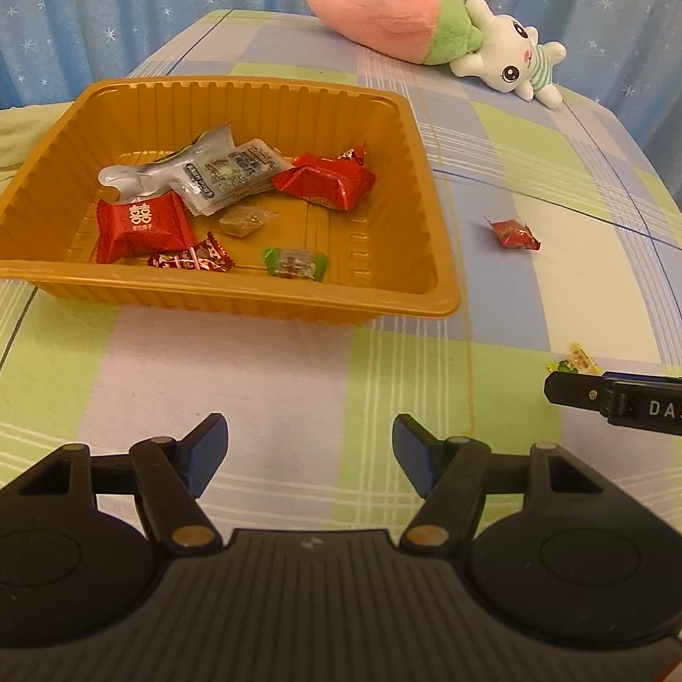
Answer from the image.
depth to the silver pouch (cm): 25.8
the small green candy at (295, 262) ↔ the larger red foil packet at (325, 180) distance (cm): 7.3
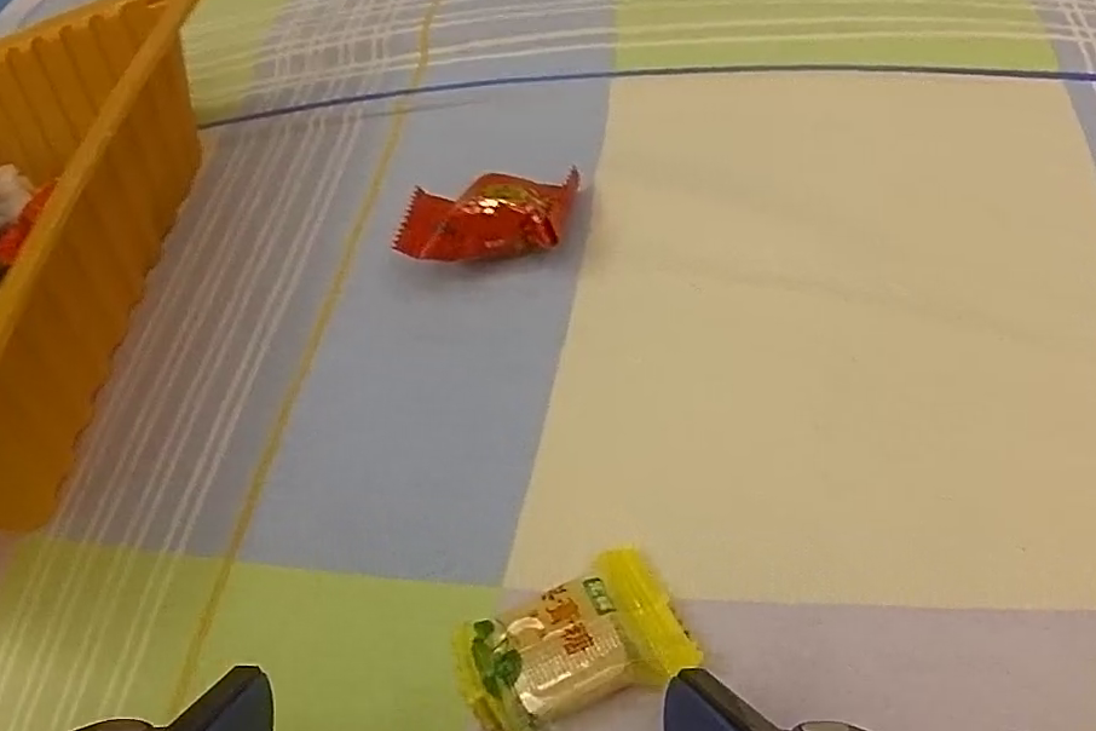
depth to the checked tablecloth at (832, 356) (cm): 19.9
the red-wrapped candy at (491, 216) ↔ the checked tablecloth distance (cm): 9.3
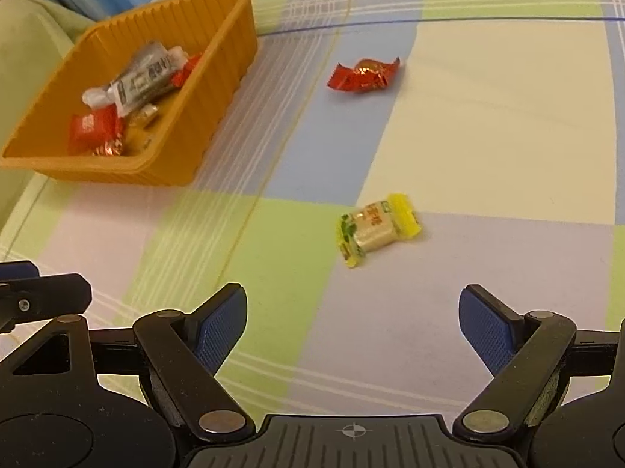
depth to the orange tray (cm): 33.9
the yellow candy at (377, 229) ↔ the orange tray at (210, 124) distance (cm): 17.4
